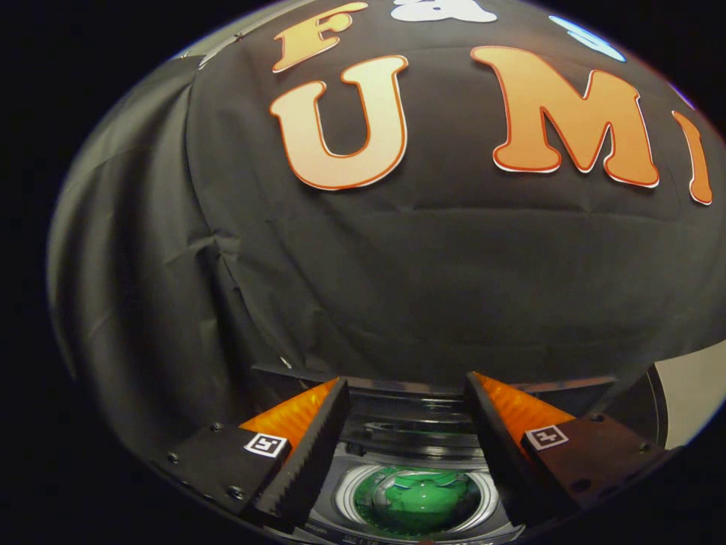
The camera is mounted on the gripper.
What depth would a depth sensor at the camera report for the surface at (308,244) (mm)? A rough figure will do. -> ~577 millimetres
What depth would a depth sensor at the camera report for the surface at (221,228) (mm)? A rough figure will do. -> ~575 millimetres
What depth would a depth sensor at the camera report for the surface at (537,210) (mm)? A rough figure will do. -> ~328 millimetres
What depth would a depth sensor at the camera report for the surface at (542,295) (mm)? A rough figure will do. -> ~396 millimetres
